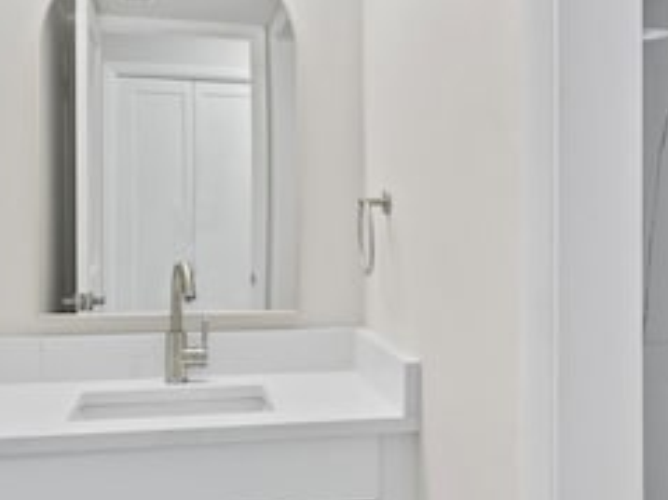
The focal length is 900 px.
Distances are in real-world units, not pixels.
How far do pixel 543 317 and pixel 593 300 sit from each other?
2.9 inches

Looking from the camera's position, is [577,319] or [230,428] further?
[230,428]

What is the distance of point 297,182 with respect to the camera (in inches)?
99.4

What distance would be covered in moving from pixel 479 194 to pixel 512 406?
1.22ft

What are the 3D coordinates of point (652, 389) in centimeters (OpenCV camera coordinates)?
(96, 42, 269)

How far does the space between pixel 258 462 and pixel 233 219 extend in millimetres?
803

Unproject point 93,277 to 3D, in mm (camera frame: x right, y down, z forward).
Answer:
(-651, 72, 2451)

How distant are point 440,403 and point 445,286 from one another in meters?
0.24

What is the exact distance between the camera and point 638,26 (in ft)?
4.03

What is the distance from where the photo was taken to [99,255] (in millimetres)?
2454

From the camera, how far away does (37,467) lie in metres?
1.84

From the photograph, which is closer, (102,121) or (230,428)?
(230,428)

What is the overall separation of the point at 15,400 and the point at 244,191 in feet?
2.64

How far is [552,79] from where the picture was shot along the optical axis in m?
1.22

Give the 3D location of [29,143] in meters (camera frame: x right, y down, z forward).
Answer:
(-0.81, -0.29, 2.39)

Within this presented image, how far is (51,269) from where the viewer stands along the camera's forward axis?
242 centimetres

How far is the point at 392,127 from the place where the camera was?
2178 mm

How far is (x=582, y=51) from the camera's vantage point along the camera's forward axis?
3.97 ft

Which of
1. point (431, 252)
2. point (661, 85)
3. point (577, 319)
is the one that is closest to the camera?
point (577, 319)

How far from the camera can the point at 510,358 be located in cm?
141

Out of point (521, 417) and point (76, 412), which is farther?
point (76, 412)

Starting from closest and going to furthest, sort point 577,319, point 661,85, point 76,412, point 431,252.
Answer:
point 577,319 → point 431,252 → point 76,412 → point 661,85

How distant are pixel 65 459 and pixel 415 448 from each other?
2.41 feet
